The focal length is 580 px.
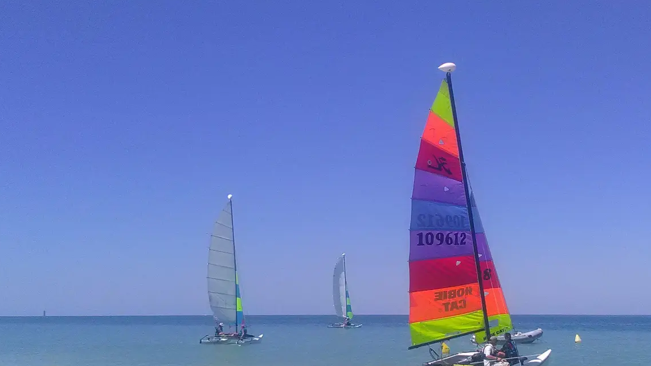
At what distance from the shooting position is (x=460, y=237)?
1803 centimetres

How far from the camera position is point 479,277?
1786cm

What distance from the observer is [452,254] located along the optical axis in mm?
18006

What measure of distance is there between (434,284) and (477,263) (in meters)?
1.51

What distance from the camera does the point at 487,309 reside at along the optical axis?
1850 centimetres

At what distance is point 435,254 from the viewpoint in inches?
705

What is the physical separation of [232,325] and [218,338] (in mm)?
1283

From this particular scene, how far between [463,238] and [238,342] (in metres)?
26.5

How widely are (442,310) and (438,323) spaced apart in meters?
0.44

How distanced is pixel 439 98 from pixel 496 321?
7554mm

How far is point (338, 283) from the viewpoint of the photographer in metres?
65.1

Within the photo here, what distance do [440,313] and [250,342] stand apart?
1145 inches

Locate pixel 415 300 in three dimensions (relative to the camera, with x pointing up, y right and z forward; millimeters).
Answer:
(-3776, 2884, 18046)

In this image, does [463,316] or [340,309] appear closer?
[463,316]

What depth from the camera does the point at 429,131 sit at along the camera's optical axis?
17.7 meters

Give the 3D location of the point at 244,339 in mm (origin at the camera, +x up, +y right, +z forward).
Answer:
(-10953, -5567, 40376)

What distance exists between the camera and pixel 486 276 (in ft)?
61.0

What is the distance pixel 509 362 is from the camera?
719 inches

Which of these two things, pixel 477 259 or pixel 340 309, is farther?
pixel 340 309

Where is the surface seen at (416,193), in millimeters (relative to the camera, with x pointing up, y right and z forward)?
(-343, 2840, 17803)
